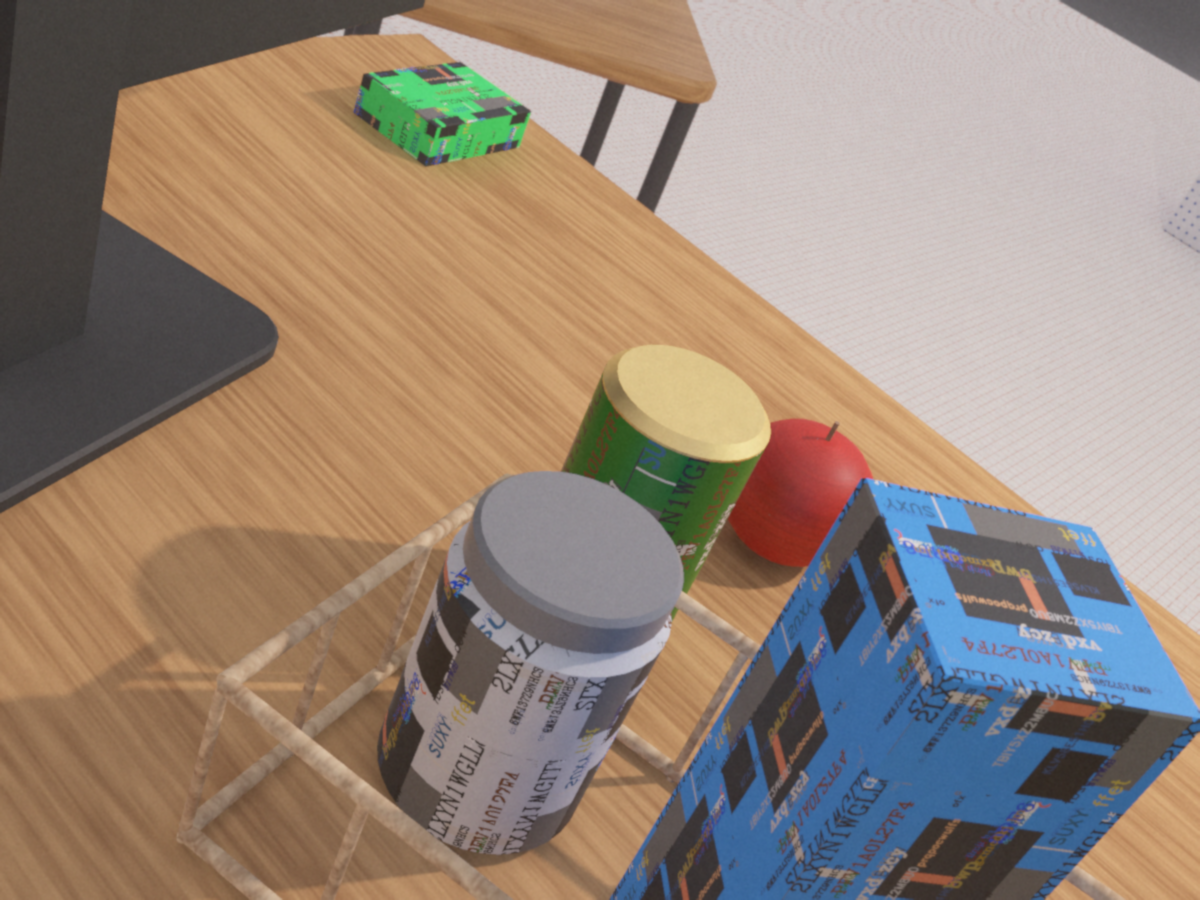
Relative to the camera, is the jar seen at (527, 660) farther off than the box seen at (441, 112)? Write 1 for yes and 0 for no.
0
Relative to the camera, is pixel (515, 845) farther off than pixel (951, 807)? Write 1 for yes and 0 for no.
1
Relative to the camera, is pixel (203, 65) farther off than pixel (868, 795)? Write 1 for yes and 0 for no.
1
Relative to the camera, is pixel (630, 466) farther off than pixel (1112, 214)? Write 1 for yes and 0 for no.
0
distance from the jar seen at (527, 660) to the box seen at (441, 112)? Use a full sentence.
The Euclidean distance from the jar seen at (527, 660) to the box seen at (441, 112) measures 517 mm.
Between pixel (1112, 214) and pixel (868, 795), what's the distance? Use a full sentence.
Measured in 3D, the distance from pixel (1112, 214) to pixel (868, 795) is 3191 mm.
camera to pixel (216, 805) distance pls
Tell me briefly.
The camera sees pixel (216, 805) at a depth of 427 mm.
